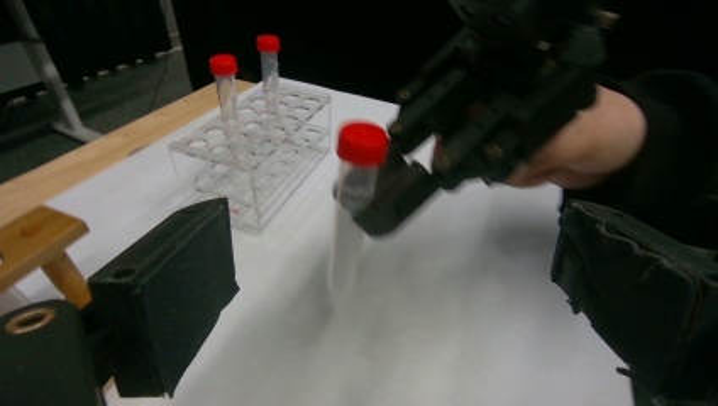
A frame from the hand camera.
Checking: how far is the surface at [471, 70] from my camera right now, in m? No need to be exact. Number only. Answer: 0.19
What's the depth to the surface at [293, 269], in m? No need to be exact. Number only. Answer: 0.30
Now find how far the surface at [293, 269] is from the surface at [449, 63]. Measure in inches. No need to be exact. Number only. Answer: 8
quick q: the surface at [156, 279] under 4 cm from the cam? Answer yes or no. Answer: No
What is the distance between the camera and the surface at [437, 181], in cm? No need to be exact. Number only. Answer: 17
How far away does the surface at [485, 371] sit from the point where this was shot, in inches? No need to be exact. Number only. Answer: 10
